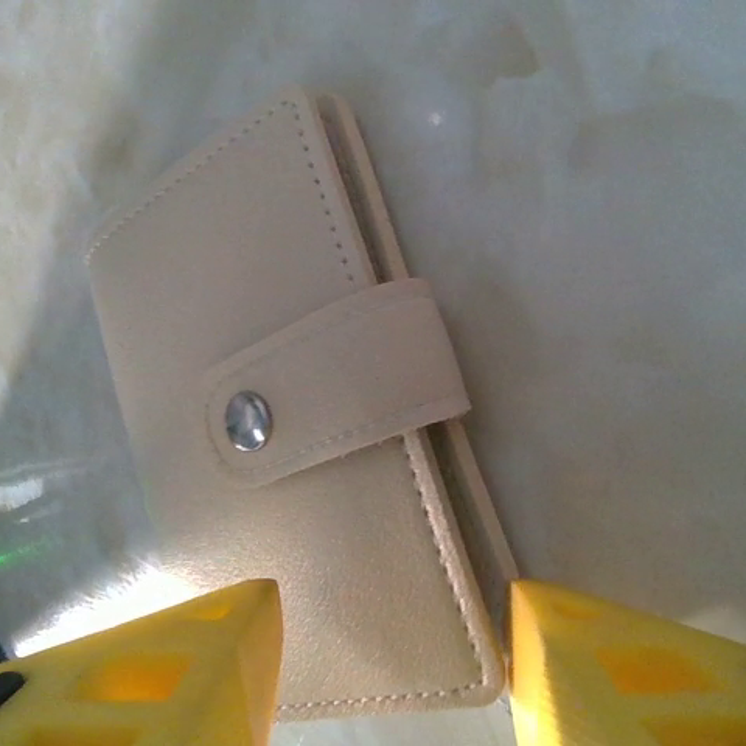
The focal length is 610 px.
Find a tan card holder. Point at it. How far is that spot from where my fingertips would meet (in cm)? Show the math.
Where the fingertips would meet: at (392, 610), depth ≈ 9.3 cm
Tan card holder: at (289, 389), depth ≈ 10.0 cm
Ahead = object depth - fingertip depth = 10.0 - 9.3 = 0.7 cm
Right of the fingertips ≈ -1.7 cm
Down from the fingertips ≈ -3.4 cm
Total distance = √(ahead² + right² + down²) = √(0.7² + (-1.7)² + (-3.4)²) = 3.9 cm
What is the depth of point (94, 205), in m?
0.173
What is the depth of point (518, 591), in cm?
8.5
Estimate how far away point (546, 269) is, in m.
0.095
